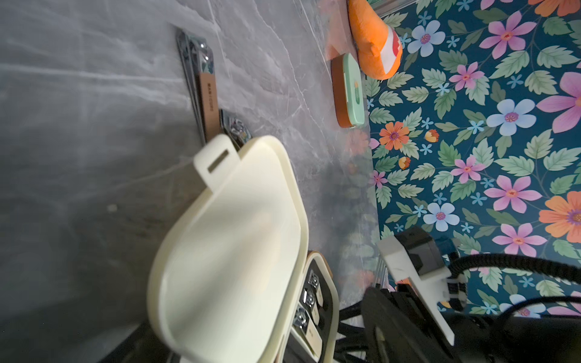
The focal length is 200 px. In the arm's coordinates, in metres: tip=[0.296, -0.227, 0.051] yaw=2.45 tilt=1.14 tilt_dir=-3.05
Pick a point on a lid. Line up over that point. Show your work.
Lid: pixel (352, 72)
Where the gripper would land: (223, 286)
Error right in the picture ≈ 0.219 m
Error up in the picture ≈ 0.272 m
Picture right, in the arm's axes = (cos(yaw), sin(yaw)) = (cos(2.45), sin(2.45)) = (-0.770, 0.638)
Picture up, in the arm's axes = (-sin(yaw), cos(yaw)) = (-0.638, -0.770)
Move = error right * picture right + error up * picture up = 0.219 * (-0.770, 0.638) + 0.272 * (-0.638, -0.770) = (-0.342, -0.070) m
Goal = tip + move = (0.296, -0.227) + (-0.342, -0.070) = (-0.046, -0.297) m
Length of the move = sqrt((-0.342)^2 + (-0.070)^2) = 0.349 m
Lined up already (within 0.02 m)? 0.349 >= 0.02, so no
